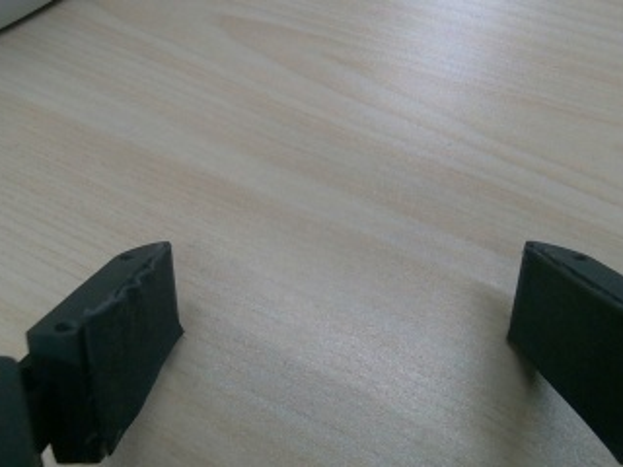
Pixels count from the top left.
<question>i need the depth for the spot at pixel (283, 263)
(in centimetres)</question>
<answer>The estimated depth of the spot at pixel (283, 263) from the camera is 11.1 cm.</answer>
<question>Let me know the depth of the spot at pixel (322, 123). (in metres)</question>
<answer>The spot at pixel (322, 123) lies at roughly 0.133 m from the camera.</answer>
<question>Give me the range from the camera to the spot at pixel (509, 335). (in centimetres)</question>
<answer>In this image, the depth of the spot at pixel (509, 335) is roughly 10.2 cm.</answer>
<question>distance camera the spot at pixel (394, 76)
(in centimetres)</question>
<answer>In this image, the depth of the spot at pixel (394, 76) is roughly 14.4 cm.</answer>
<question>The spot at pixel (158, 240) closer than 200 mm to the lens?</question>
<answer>yes</answer>
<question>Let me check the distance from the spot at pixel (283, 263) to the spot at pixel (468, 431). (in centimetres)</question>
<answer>The distance of the spot at pixel (283, 263) from the spot at pixel (468, 431) is about 5.8 cm.</answer>
